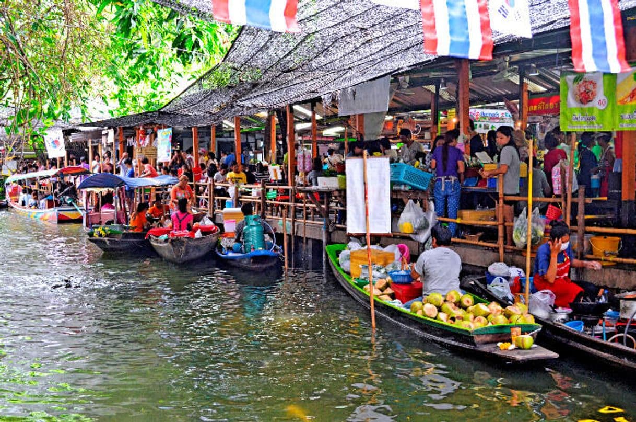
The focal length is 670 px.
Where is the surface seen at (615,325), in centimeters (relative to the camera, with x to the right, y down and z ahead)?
(331, 127, 745)

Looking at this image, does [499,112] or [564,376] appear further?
[499,112]

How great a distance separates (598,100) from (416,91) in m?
7.16

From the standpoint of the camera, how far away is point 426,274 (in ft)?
29.3

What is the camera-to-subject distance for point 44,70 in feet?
25.7

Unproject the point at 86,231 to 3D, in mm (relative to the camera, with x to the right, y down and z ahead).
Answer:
(-7524, 663, 21750)

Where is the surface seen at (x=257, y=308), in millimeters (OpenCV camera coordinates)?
(-1025, 1636, 11250)

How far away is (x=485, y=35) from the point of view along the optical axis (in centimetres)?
607

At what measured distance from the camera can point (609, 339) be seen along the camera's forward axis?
7.19 meters

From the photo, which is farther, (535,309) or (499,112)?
(499,112)

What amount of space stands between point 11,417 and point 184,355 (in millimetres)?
2404

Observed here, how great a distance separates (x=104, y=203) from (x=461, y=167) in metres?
16.8

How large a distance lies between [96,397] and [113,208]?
17214mm

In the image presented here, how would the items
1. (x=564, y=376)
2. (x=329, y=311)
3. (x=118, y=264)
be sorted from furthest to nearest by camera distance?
(x=118, y=264)
(x=329, y=311)
(x=564, y=376)

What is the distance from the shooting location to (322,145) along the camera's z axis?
91.1ft

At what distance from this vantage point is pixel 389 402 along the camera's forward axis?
6730mm

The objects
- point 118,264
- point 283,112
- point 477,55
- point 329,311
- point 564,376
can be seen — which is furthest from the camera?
point 283,112

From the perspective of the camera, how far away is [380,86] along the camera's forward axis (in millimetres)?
13461

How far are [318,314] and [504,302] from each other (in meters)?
3.17

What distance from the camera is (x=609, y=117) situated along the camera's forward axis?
31.2 feet

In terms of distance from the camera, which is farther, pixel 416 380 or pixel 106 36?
pixel 106 36

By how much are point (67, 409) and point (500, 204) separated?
6.54 m

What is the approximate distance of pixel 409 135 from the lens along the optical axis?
521 inches
